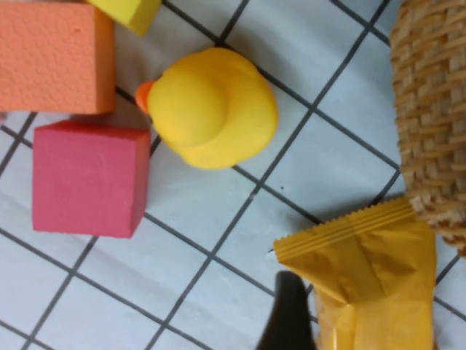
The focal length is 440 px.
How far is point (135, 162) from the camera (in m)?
0.163
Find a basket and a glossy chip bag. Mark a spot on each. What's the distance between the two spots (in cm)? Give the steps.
Basket: at (427, 38), depth ≈ 15.2 cm
Glossy chip bag: at (368, 262), depth ≈ 18.2 cm
Difference across the image ≈ 8.2 cm
Depth difference = 18.2 − 15.2 = 3.0 cm
Distance = √(difference across the image² + depth difference²) = √(8.2² + 3.0²) = 8.7 cm
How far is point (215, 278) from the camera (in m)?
0.212
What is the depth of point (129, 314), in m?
0.212
